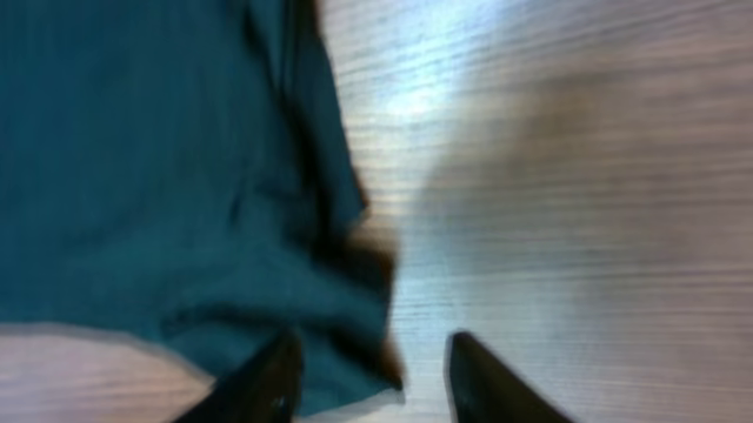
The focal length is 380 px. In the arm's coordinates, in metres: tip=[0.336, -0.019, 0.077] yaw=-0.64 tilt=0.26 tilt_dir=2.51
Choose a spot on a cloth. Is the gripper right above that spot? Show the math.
Cloth: at (181, 205)
Spot straight below the gripper: (422, 211)
Gap right in the image: about -0.111 m
Gap up in the image: about -0.002 m
Image right, in the arm's axes = (cos(yaw), sin(yaw)) = (cos(-0.64), sin(-0.64)) = (0.802, -0.597)
Image up, in the arm's axes = (-sin(yaw), cos(yaw)) = (0.597, 0.802)
Move = gap right * image right + gap up * image up = -0.111 * (0.802, -0.597) + (-0.002) * (0.597, 0.802) = (-0.090, 0.065) m
Target = tip + move = (0.336, -0.019) + (-0.090, 0.065) = (0.246, 0.046) m
Length of the move = sqrt((-0.090)^2 + 0.065^2) = 0.111 m
Lined up (within 0.02 m)? 0.111 >= 0.02, so no
